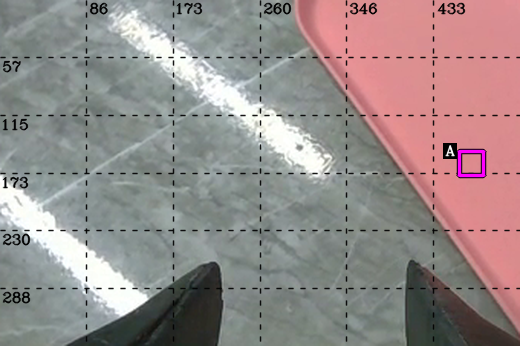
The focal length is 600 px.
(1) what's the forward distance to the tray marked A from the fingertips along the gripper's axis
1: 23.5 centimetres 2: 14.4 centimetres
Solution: 2: 14.4 centimetres
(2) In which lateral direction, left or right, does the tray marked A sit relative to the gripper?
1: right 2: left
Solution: 1: right
